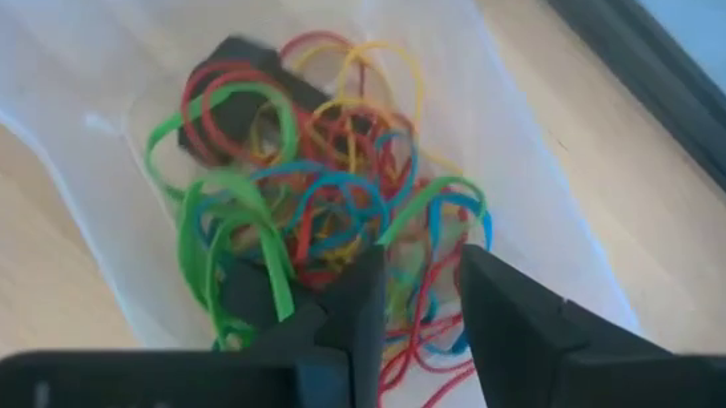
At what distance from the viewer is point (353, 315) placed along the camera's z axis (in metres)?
0.070

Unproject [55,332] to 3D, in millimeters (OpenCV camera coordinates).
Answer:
(-130, 54, 184)

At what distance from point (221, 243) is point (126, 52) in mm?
101

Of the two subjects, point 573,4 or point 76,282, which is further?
point 573,4

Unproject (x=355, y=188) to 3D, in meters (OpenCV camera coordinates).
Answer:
(-0.003, -0.006, 0.163)

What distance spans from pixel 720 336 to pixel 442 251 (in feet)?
0.510

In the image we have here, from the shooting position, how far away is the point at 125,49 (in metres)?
0.194

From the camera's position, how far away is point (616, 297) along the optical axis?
0.208 metres

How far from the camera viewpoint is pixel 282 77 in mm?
163

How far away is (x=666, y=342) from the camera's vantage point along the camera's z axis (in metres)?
0.208

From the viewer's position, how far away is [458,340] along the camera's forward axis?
0.187 meters

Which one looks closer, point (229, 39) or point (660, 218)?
point (229, 39)

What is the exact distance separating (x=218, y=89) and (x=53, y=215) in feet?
0.322

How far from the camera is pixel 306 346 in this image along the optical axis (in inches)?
2.38

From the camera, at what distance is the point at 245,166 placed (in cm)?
16.5

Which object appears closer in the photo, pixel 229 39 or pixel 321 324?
pixel 321 324

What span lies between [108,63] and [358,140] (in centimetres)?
12.0
